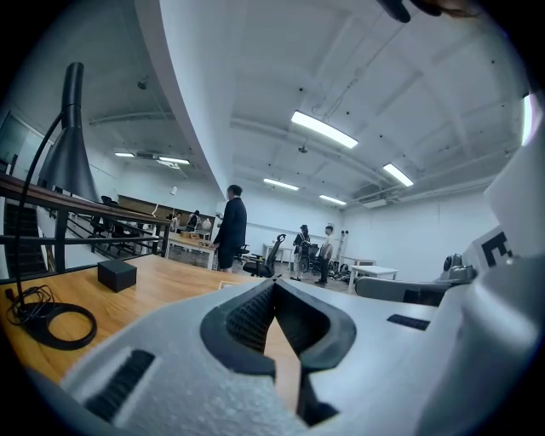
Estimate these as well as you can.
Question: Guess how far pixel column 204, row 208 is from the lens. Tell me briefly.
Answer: It's 485 cm away.

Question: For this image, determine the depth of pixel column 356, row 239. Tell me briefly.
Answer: About 527 cm.

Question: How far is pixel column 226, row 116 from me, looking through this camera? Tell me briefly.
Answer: 213 cm.

